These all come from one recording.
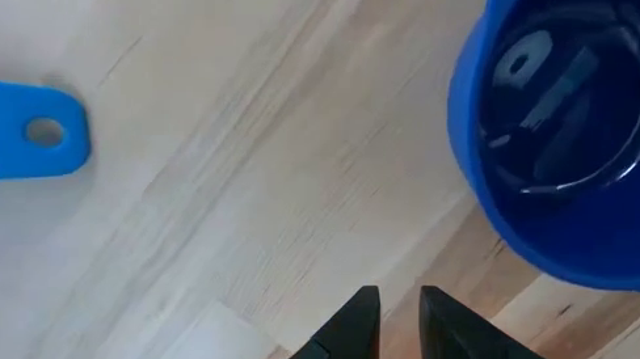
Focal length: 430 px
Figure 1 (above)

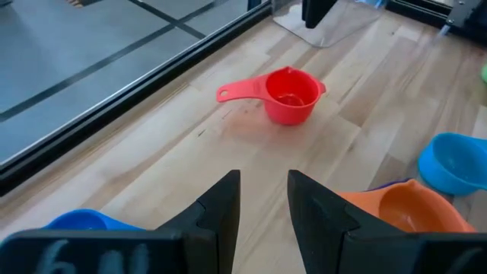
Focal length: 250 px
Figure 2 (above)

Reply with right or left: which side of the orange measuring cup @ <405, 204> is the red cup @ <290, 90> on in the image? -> left
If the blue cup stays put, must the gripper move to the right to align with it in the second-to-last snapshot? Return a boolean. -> true
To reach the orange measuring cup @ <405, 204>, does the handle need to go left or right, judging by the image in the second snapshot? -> right
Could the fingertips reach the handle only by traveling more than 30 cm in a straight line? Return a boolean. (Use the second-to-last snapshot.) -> false
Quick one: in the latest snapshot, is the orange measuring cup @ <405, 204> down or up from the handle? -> down
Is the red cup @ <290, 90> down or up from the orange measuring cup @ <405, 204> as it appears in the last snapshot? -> up
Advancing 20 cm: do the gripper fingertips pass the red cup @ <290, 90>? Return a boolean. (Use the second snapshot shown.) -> false
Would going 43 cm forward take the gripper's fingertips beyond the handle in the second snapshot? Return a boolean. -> true
